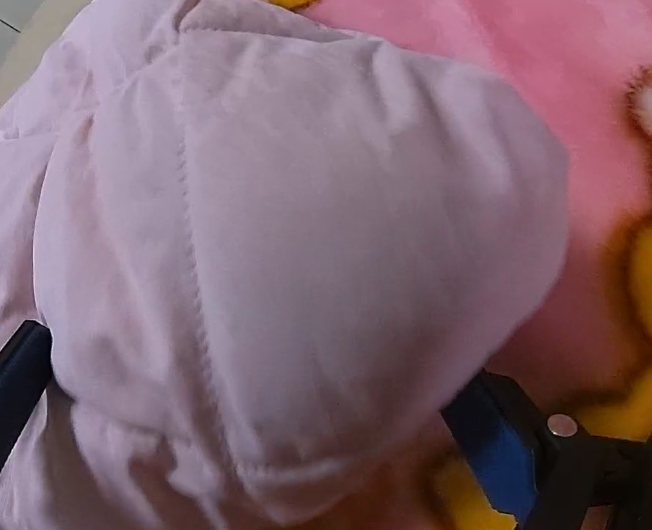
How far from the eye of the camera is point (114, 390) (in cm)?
7.7

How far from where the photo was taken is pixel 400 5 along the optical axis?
172 mm

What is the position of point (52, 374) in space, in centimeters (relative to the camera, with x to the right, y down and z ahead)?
(-6.2, 2.8, 8.9)

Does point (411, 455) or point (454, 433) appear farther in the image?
point (411, 455)

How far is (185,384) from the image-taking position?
7.1cm

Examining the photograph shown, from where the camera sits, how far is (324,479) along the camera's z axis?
0.077 metres

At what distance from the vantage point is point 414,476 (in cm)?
12.1

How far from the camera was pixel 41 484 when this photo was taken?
0.078m

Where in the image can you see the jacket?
(278, 198)

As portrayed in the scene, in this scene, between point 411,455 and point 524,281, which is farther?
point 411,455

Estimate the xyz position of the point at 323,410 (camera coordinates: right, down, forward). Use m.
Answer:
(0.000, 0.024, 0.072)

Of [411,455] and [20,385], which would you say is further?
[411,455]

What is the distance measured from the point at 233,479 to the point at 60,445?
0.138ft

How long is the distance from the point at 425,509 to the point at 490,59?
145 mm

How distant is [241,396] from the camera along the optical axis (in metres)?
0.070

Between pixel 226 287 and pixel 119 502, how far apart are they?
0.190ft

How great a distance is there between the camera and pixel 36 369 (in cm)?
8.5
